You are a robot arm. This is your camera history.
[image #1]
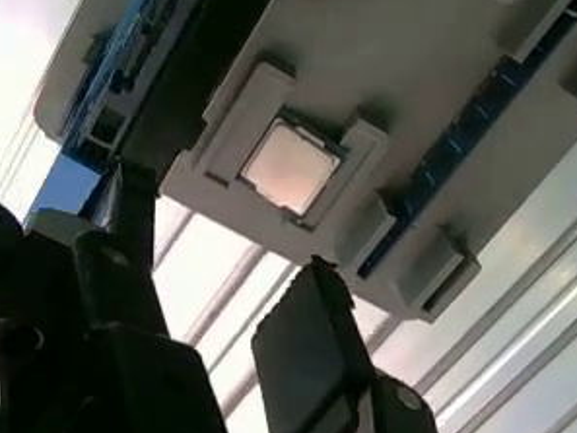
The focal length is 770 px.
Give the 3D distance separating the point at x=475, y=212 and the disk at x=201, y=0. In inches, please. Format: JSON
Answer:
{"answer_in": 8.9}
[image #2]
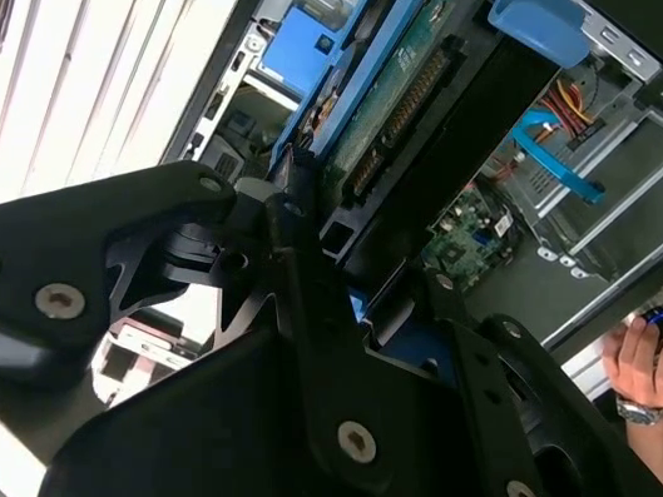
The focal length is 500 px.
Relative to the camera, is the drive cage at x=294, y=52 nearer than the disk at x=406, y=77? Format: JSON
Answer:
{"answer": false}
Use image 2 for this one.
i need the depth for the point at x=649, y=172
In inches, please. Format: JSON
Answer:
{"answer_in": 13.7}
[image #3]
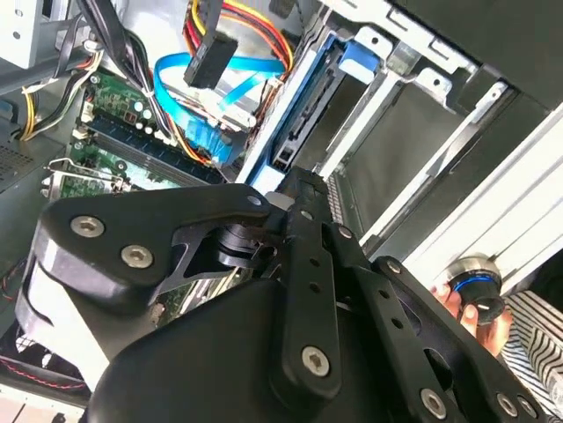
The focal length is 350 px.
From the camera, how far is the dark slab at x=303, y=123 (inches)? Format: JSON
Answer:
{"answer_in": 7.1}
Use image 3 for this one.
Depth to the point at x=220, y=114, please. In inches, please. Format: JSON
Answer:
{"answer_in": 10.5}
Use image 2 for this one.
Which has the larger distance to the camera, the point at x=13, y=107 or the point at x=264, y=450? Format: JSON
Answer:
{"answer": "point at x=13, y=107"}
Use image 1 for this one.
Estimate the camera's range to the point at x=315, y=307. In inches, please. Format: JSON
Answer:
{"answer_in": 5.6}
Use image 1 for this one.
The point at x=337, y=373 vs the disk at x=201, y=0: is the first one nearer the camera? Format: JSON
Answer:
{"answer": true}
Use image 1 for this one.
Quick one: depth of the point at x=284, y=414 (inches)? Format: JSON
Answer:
{"answer_in": 5.3}
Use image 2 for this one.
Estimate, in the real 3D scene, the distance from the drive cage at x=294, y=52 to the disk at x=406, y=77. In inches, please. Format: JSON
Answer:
{"answer_in": 7.4}
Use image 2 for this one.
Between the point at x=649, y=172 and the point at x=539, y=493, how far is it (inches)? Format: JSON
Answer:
{"answer_in": 13.6}
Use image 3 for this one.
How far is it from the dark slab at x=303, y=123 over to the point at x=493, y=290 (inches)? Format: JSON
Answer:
{"answer_in": 13.6}
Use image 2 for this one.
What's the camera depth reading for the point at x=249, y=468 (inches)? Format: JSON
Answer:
{"answer_in": 2.5}
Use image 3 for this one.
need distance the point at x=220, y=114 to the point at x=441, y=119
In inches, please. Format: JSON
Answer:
{"answer_in": 6.1}
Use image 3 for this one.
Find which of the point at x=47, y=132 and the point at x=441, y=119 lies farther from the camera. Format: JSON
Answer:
{"answer": "point at x=47, y=132"}
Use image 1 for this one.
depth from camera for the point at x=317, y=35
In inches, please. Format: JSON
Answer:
{"answer_in": 12.7}
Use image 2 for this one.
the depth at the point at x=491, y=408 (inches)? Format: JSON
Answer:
{"answer_in": 3.3}
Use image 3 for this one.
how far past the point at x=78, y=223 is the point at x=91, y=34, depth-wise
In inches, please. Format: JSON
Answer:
{"answer_in": 7.5}
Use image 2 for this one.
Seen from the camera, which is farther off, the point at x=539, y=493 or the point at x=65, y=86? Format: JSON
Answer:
{"answer": "point at x=65, y=86"}
